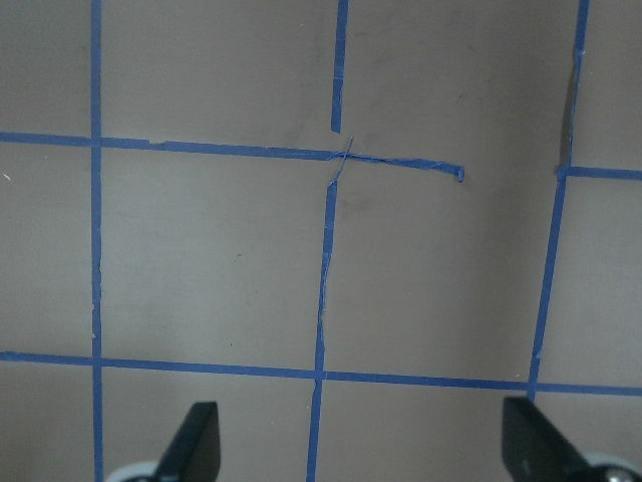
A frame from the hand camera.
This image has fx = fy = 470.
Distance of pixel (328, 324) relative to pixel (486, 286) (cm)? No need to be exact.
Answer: Looks like 17 cm.
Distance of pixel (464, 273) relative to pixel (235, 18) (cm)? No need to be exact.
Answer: Looks like 34 cm.
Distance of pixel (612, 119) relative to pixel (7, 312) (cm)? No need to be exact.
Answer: Looks like 66 cm.
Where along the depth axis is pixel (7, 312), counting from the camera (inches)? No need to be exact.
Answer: I'd say 19 in.
